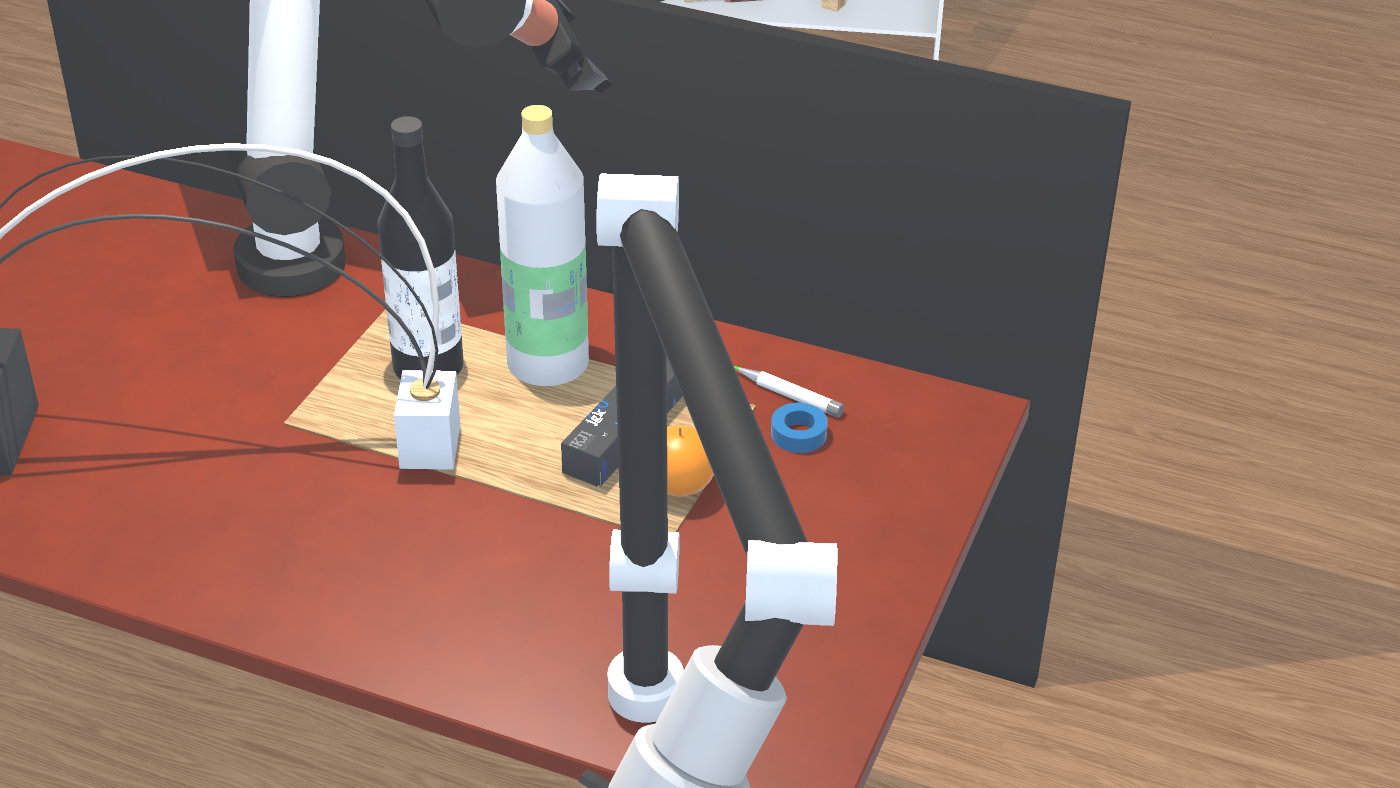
The actual distance between the bottle at (412, 259) and the spot at (304, 265) is close to 0.26 m.
From the viewpoint of this photo, the spot at (523, 771) is 2.79 m away.
Measured from the camera, the farther of the spot at (485, 256) and the bottle at (412, 259) is the spot at (485, 256).
The Euclidean distance from the marker at (793, 391) to the spot at (251, 772) measures 1.01 m.
The spot at (185, 158) lies at roughly 2.93 m from the camera.
The segment joining the spot at (185, 158) and the spot at (318, 107) has a length of 0.26 m.
The estimated depth of the marker at (793, 391) from the camera is 2.24 m.
The camera sees the spot at (318, 107) at a depth of 2.78 m.
